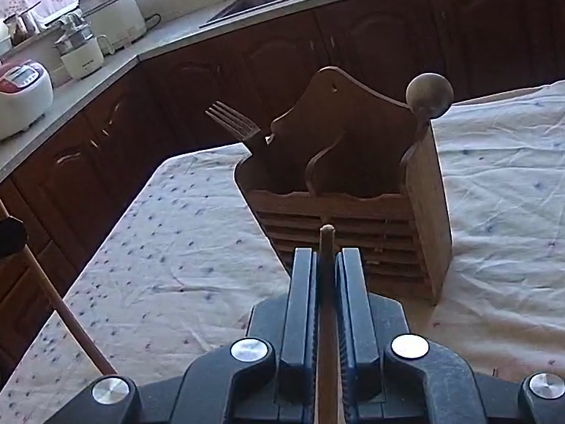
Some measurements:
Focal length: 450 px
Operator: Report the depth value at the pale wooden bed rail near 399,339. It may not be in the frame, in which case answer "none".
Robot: none
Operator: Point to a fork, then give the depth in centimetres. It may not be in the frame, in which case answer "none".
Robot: 232,119, 37.3cm
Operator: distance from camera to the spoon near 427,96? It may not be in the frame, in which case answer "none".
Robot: 32.0cm
